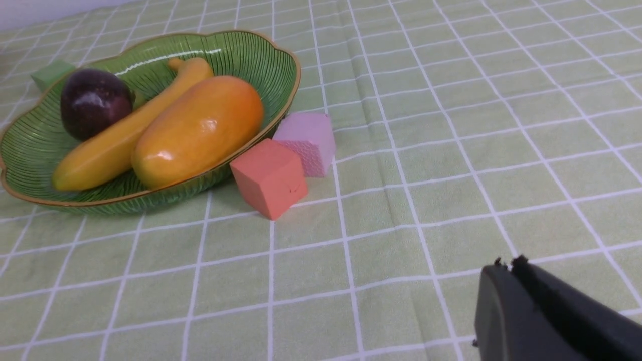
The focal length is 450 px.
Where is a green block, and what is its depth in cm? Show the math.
Pixel: (45, 76)
Opposite edges: (36, 84), (66, 62)
Size in the image = sqrt((66 - 36)^2 + (84 - 62)^2) = 37 px
Physical size ≈ 3.8 cm
Distance = focal length * physical size / size in the image = 450 * 3.8 / 37 = 46.2 cm
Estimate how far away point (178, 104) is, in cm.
32.3
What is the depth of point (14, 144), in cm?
37.3
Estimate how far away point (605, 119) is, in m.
0.33
